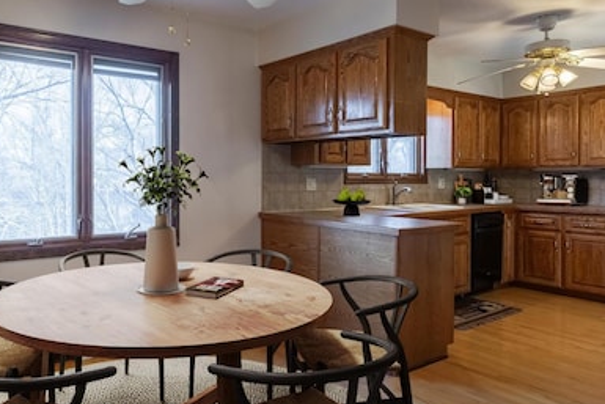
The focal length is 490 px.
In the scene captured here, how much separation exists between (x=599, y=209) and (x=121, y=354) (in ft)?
17.1

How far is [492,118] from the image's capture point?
20.0ft

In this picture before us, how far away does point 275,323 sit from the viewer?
1573 mm

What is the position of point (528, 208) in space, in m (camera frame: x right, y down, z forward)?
(2.37, 0.06, 5.68)

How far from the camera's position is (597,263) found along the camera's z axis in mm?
5252

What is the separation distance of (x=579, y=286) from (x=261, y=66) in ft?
12.6

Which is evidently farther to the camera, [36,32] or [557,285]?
[557,285]

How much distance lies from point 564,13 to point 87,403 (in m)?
4.31

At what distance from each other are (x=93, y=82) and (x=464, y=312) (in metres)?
3.74

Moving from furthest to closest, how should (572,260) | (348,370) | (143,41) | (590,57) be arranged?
1. (572,260)
2. (590,57)
3. (143,41)
4. (348,370)

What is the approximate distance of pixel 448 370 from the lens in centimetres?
333

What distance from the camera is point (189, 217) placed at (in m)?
3.71

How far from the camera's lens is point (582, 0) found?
3792 millimetres

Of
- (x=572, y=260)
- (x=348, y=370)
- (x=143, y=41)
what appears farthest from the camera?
(x=572, y=260)

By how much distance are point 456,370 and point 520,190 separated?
368 centimetres

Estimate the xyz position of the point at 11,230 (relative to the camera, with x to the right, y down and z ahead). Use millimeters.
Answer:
(-1860, 184, 2888)

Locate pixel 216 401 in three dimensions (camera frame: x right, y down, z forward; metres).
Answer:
(-0.38, 0.87, 2.12)

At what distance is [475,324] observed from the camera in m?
4.37

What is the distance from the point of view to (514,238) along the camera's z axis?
5794mm

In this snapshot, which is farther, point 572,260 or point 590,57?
point 572,260

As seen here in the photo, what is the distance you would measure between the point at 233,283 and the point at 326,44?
2.22 meters

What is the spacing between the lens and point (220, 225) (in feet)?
12.9

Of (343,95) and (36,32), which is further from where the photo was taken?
(343,95)
